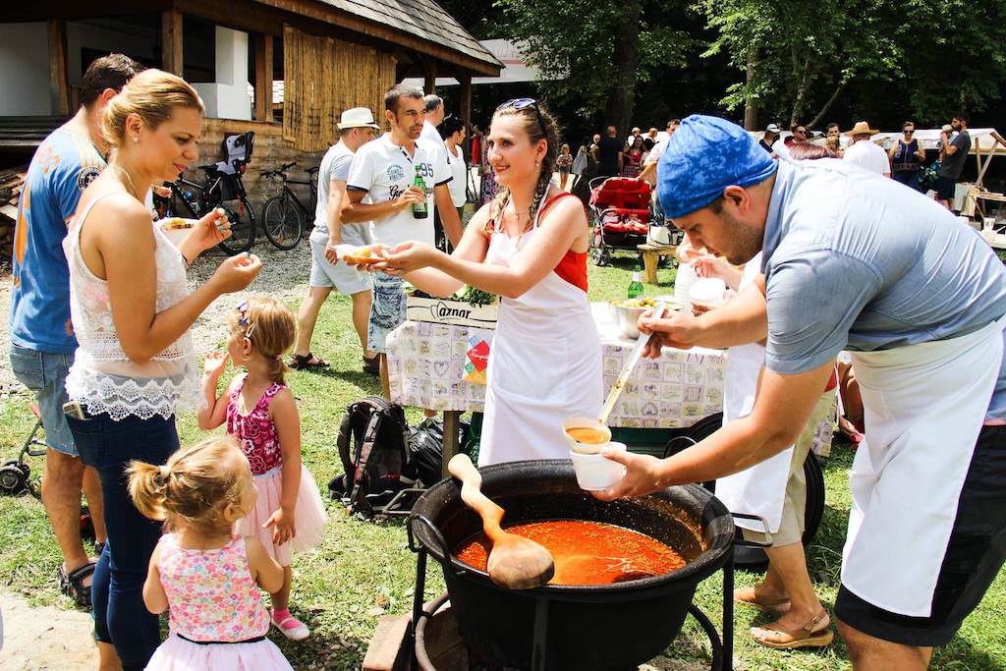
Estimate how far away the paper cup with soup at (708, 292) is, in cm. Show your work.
Edge pixels: (688, 292), (728, 292)
Actual size ≈ 15.6 cm
Apparent size = 728 − 688 = 40 px
Focal length ≈ 810 px
Distance from the camera = focal length × actual size ÷ apparent size = 810 × 15.6 ÷ 40 = 315.9 cm
